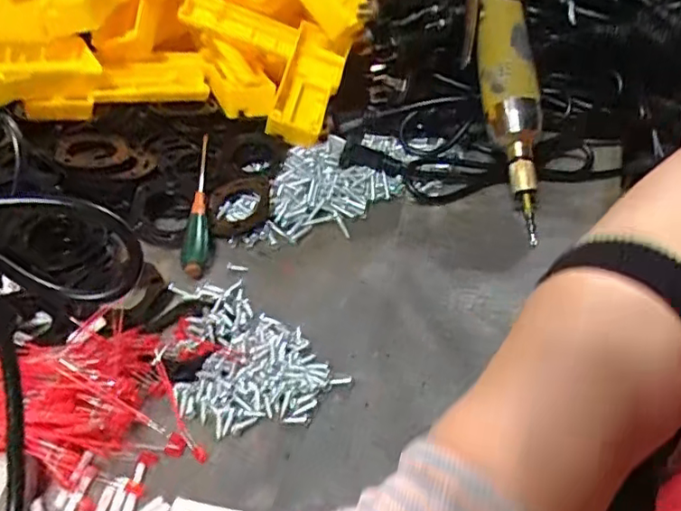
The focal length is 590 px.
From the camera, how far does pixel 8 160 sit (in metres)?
0.421

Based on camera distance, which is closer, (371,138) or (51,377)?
(51,377)

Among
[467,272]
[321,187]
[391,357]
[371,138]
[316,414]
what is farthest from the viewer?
[371,138]

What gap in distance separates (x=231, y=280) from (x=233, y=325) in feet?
0.148

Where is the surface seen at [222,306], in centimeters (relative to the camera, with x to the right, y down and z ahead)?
(-7.1, 3.1, 35.2)

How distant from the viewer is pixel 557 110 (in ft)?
1.621

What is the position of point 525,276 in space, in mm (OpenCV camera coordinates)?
(120, 14, 383)

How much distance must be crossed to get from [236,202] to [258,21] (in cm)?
17.1

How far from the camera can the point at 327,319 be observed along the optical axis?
348mm

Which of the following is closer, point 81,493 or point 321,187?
point 81,493

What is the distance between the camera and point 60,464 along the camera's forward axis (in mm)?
258

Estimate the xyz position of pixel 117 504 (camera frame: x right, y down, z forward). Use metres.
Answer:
(-0.098, 0.109, 0.257)

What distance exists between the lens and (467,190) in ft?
1.487

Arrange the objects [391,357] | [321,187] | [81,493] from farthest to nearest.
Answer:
[321,187] → [391,357] → [81,493]

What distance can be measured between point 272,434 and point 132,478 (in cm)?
6.6

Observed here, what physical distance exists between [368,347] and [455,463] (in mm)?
177

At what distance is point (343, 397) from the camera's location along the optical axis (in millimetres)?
306

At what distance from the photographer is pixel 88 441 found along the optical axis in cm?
27.0

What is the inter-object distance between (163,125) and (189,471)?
0.300 metres

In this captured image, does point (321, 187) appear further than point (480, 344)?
Yes

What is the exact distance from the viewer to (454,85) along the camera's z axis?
20.57 inches

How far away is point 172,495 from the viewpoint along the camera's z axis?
0.263 meters

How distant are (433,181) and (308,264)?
13.1 centimetres
